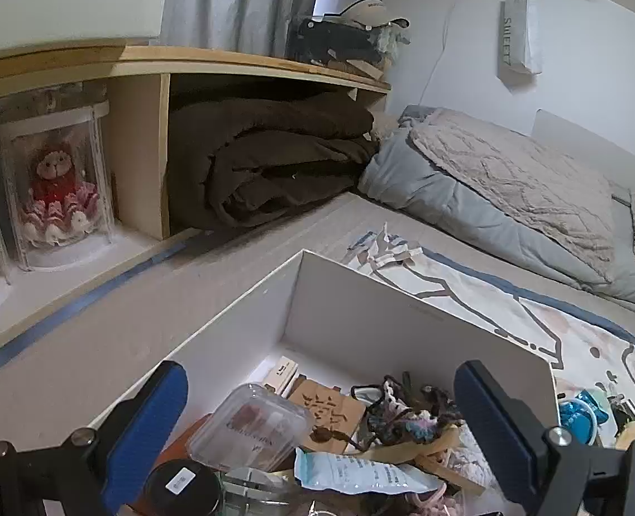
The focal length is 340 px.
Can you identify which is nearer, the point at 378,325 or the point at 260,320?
the point at 260,320

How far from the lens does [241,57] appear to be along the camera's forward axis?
1.549ft

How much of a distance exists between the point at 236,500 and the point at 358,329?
19.7 centimetres

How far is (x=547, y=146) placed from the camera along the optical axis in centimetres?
92.9

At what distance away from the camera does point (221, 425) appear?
20.0cm

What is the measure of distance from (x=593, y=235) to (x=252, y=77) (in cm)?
91.6

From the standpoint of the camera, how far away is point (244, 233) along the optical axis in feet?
1.995

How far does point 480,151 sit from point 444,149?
0.107 m

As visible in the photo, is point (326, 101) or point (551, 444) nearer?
point (551, 444)

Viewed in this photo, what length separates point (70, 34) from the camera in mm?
186

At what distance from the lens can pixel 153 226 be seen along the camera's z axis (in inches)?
18.75

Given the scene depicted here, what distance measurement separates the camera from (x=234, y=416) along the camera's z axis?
0.204m

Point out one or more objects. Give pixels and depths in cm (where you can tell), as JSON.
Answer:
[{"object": "black-lidded jar", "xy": [183, 493], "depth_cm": 15.8}, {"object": "white open box", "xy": [411, 317], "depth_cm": 30.0}, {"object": "folded brown blanket", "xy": [277, 155], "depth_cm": 51.6}, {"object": "wooden shelf", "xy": [143, 60], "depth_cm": 32.5}, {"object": "clear plastic case", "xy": [250, 427]}]

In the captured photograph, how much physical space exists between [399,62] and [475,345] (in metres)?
1.194

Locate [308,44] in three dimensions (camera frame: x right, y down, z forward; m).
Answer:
(-0.033, -0.744, 1.030)

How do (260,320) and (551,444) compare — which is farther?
(260,320)

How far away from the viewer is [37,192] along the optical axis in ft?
1.194

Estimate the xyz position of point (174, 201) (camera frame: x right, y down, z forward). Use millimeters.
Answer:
(-203, -82, 454)
